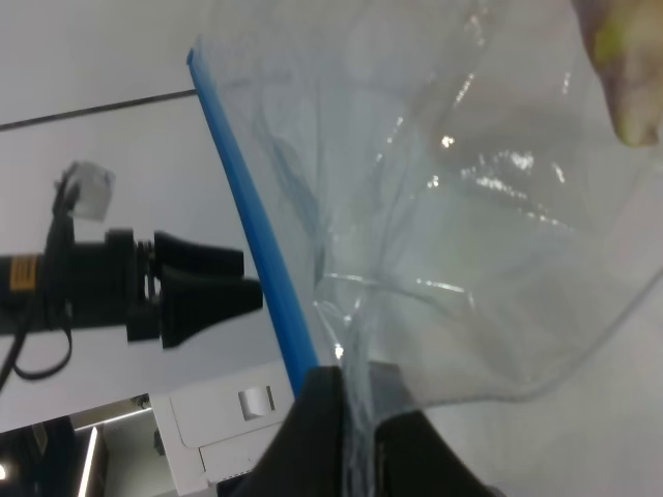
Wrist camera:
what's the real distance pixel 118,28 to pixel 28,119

4.9 in

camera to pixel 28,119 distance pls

24.1 in

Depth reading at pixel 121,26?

23.4 in

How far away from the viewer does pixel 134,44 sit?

23.8 in

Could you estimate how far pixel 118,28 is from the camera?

23.4 in

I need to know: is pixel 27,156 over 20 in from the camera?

Yep

